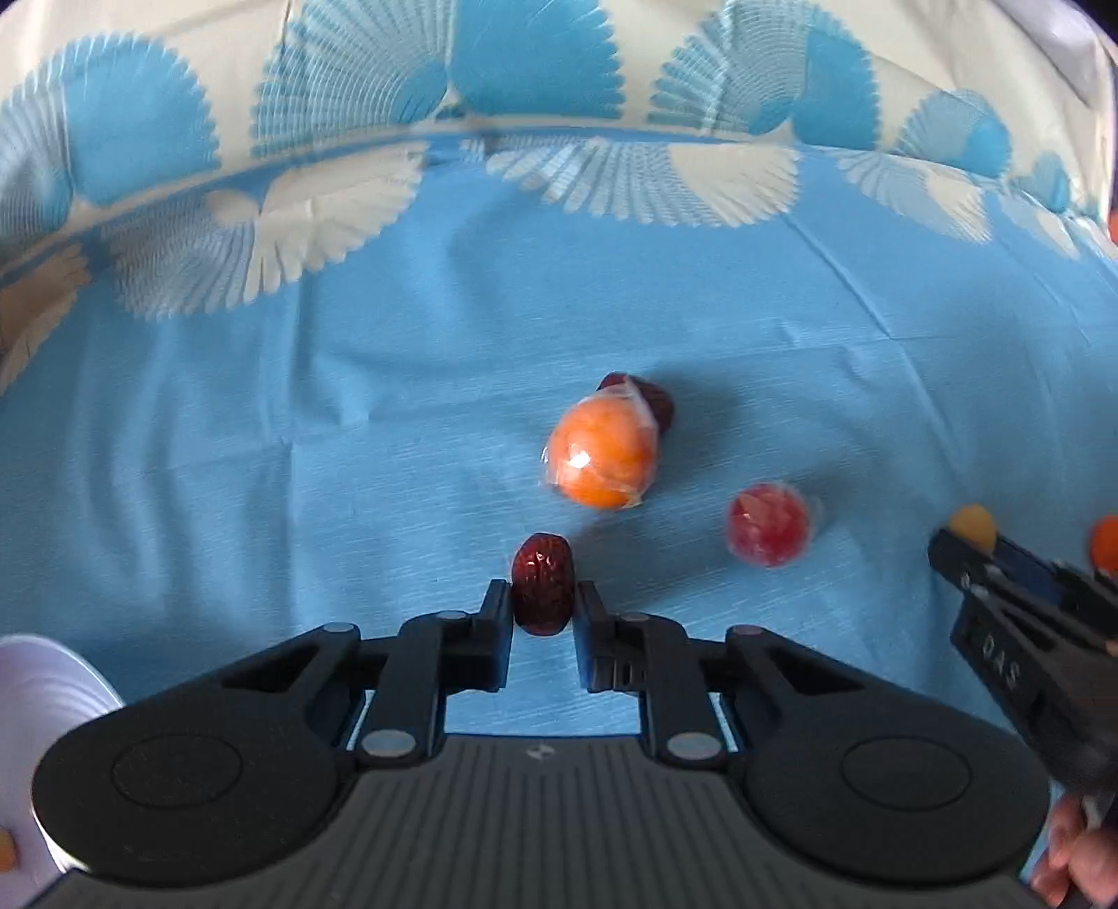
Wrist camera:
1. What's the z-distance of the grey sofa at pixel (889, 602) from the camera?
No grey sofa in this image.
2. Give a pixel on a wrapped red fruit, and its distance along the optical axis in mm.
(767, 525), 164mm
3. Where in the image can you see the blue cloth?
(350, 434)
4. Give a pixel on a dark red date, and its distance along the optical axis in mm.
(543, 591), 142mm
